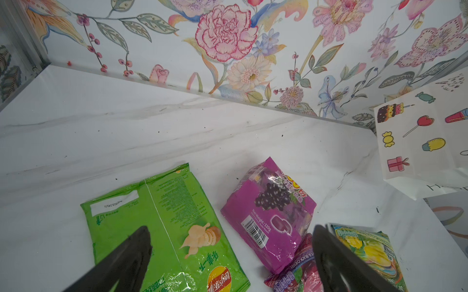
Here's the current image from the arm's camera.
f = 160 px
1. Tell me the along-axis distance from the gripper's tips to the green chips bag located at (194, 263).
Roughly 7.9 cm.
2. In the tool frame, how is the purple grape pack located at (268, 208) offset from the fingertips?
Right 6.4 cm, down 13.6 cm and forward 14.3 cm.
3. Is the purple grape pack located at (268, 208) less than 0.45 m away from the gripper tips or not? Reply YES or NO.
YES.
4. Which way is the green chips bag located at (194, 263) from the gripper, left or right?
Left.
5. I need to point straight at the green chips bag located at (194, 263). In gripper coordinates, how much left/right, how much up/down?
Left 5.6 cm and down 17.2 cm.
